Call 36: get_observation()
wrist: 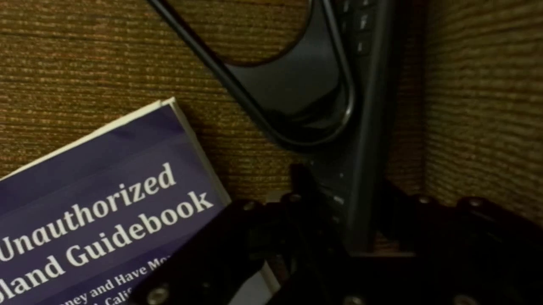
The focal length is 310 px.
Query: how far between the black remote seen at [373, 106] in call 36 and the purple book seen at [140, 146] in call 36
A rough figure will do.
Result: 102 millimetres
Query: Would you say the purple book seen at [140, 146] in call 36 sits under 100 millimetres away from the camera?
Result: no
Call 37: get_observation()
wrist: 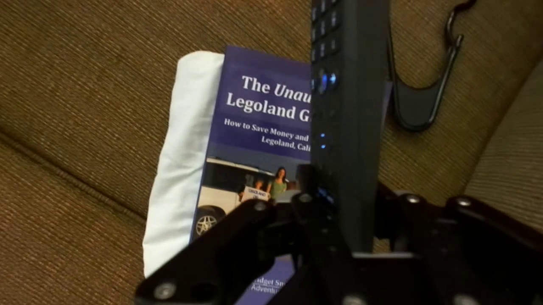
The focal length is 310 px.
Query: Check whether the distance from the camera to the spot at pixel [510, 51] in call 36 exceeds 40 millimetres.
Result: yes
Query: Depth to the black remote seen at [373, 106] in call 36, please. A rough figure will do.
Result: 117 millimetres
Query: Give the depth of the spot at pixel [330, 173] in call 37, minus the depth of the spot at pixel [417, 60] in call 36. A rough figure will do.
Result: -22 millimetres
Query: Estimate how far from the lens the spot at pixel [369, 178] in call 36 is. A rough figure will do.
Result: 124 millimetres
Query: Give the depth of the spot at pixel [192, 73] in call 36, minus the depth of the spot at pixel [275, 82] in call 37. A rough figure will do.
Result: -124 millimetres
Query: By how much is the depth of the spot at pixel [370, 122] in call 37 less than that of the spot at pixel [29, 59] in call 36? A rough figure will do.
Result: 29 millimetres
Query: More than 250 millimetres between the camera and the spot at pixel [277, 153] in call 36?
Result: no
